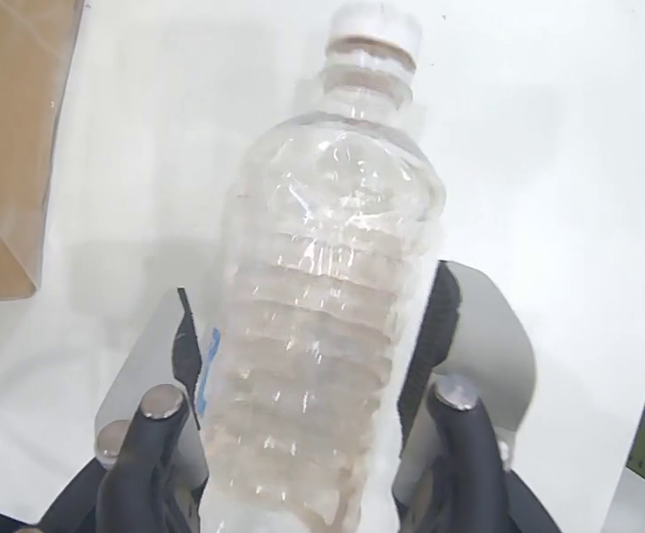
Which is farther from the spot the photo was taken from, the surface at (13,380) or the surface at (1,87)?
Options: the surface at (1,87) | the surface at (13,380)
the surface at (13,380)
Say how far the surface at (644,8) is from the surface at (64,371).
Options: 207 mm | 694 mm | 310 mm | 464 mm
310 mm
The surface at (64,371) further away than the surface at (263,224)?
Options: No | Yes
Yes
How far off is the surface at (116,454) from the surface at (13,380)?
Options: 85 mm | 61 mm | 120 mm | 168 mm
168 mm
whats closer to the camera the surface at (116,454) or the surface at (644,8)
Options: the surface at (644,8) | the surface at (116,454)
the surface at (116,454)
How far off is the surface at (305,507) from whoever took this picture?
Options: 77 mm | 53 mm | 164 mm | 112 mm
112 mm
